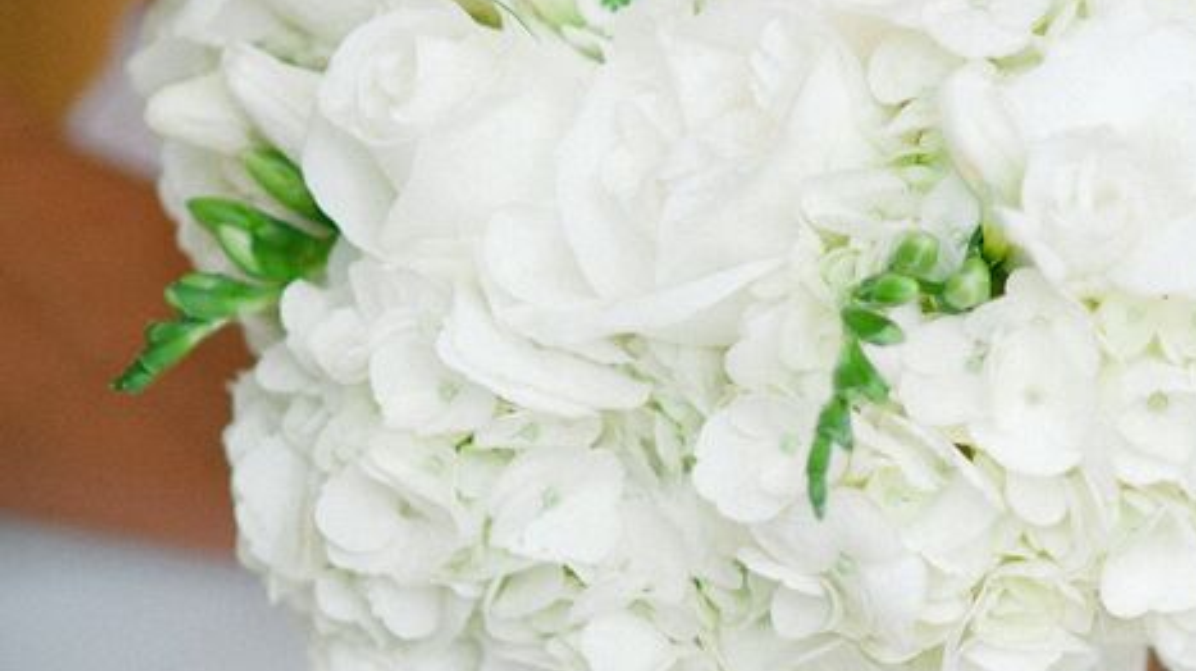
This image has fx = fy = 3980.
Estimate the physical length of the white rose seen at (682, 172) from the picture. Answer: Approximately 2.7 in.
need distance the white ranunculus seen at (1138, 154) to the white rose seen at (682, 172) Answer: About 2.8 in.
